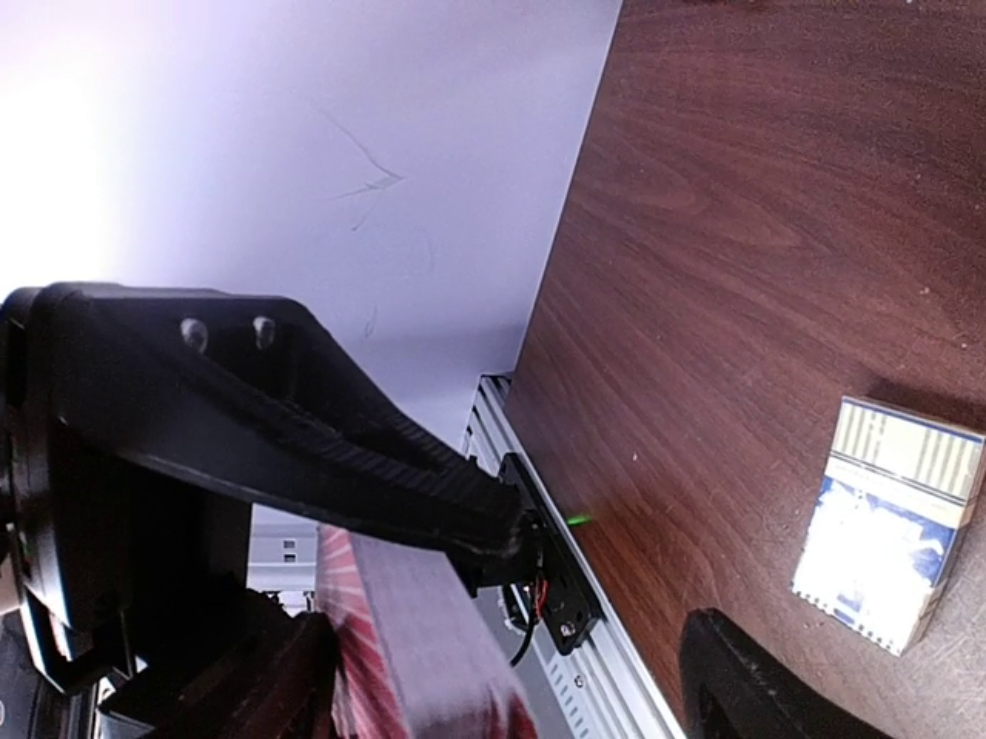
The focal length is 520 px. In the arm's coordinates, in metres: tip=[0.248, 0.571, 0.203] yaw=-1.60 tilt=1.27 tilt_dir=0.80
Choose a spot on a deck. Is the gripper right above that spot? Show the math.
Deck: at (409, 639)
Going straight down, the gripper lands at: (898, 548)
Offset right in the image ≈ 0.037 m (measured parallel to the ground, though from here the point appears left of the landing spot)
Offset up in the image ≈ 0.012 m (measured parallel to the ground, though from here the point appears below the landing spot)
Image right, in the arm's axes = (cos(yaw), sin(yaw)) = (cos(-1.60), sin(-1.60)) = (-0.029, -1.000)
Image up, in the arm's axes = (-sin(yaw), cos(yaw)) = (1.000, -0.029)
Move = offset right * image right + offset up * image up = 0.037 * (-0.029, -1.000) + 0.012 * (1.000, -0.029) = (0.011, -0.037) m
Goal = tip + move = (0.248, 0.571) + (0.011, -0.037) = (0.259, 0.534) m
Length of the move = sqrt(0.011^2 + (-0.037)^2) = 0.039 m
Lined up (within 0.02 m)? 0.039 >= 0.02, so no
